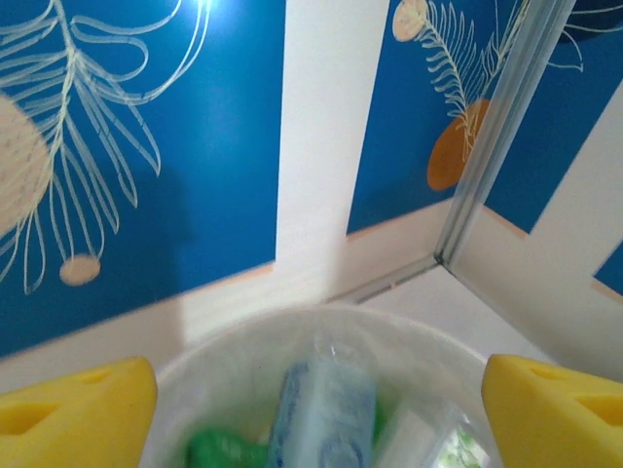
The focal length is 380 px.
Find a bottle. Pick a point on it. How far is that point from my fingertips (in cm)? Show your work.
Where the fingertips would meet: pixel (318, 376), depth ≈ 9.4 cm
Bottle: pixel (323, 428), depth ≈ 21.6 cm
Forward = object depth - fingertip depth = 21.6 - 9.4 = 12.2 cm
Right of the fingertips ≈ 0.5 cm
Down from the fingertips ≈ 7.6 cm
Distance = √(forward² + right² + down²) = √(12.2² + 0.5² + 7.6²) = 14.4 cm
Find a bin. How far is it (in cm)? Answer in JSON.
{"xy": [224, 384], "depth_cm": 27.5}
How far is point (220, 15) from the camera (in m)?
0.32
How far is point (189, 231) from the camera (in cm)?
43.1
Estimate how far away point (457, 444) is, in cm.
23.4
